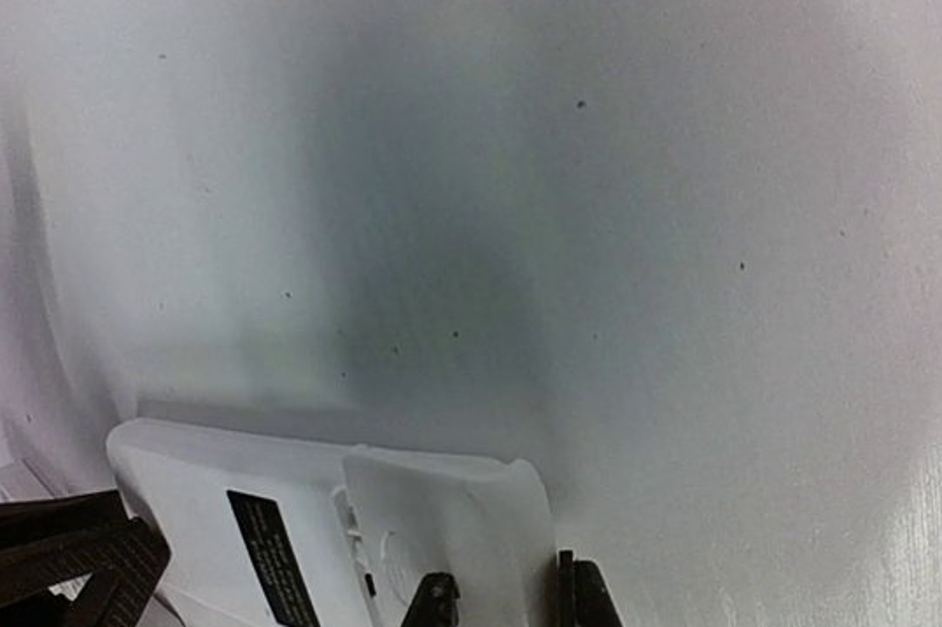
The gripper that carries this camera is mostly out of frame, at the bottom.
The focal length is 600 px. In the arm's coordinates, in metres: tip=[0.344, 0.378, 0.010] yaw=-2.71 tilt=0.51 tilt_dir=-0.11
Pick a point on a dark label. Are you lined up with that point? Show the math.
Dark label: at (258, 515)
Where the gripper would land: (500, 597)
Gap right in the image ~ -0.055 m
Gap up in the image ~ 0.001 m
Image right, in the arm's axes = (cos(yaw), sin(yaw)) = (cos(-2.71), sin(-2.71)) = (-0.908, -0.418)
Image up, in the arm's axes = (-sin(yaw), cos(yaw)) = (0.418, -0.908)
Move = gap right * image right + gap up * image up = -0.055 * (-0.908, -0.418) + 0.001 * (0.418, -0.908) = (0.050, 0.022) m
Target = tip + move = (0.344, 0.378) + (0.050, 0.022) = (0.394, 0.400) m
Length of the move = sqrt(0.050**2 + 0.022**2) = 0.055 m
Lined up (within 0.02 m)? 0.055 >= 0.02, so no
